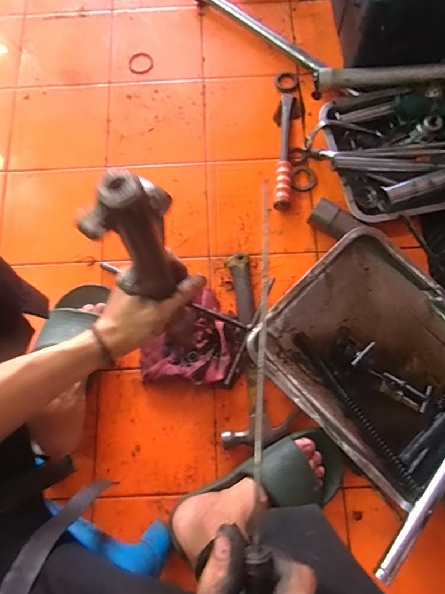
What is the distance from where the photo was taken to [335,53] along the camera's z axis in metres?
0.848

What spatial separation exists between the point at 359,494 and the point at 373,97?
73.1cm

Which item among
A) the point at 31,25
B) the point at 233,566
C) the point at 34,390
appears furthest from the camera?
the point at 31,25

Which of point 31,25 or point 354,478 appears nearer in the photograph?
point 354,478

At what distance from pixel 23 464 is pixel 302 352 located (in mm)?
432

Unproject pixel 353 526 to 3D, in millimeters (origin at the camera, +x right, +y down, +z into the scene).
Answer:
(202, 356, 583)

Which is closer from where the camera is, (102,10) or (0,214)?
(0,214)

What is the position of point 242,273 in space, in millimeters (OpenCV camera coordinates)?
(35, -42, 672)

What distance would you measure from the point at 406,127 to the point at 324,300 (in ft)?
1.316

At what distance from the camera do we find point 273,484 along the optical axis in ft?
1.783

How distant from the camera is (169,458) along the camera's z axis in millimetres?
621

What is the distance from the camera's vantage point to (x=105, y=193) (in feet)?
0.875

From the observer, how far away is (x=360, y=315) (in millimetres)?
648

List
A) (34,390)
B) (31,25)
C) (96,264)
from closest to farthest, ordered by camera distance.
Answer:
(34,390) < (96,264) < (31,25)

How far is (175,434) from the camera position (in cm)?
62.7

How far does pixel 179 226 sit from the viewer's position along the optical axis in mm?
723

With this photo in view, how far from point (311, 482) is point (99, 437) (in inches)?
13.74

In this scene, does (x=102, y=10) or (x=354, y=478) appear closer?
(x=354, y=478)

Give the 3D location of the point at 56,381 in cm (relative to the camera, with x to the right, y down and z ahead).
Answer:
(-16.7, 8.5, 37.7)

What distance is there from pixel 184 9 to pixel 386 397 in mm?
919

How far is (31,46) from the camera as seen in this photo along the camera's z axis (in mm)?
844

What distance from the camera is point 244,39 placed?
2.718 feet

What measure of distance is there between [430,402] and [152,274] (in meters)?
0.525
